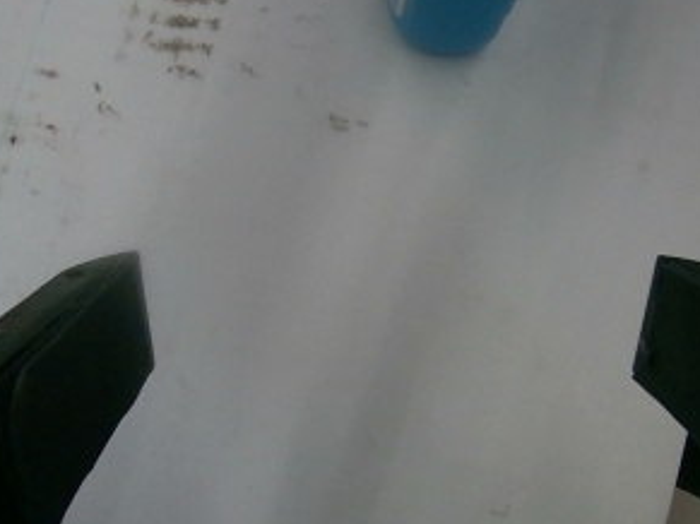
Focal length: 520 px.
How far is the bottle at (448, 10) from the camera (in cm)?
18.5
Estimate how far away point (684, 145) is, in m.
0.20
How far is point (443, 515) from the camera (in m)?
0.20
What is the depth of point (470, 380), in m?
0.20
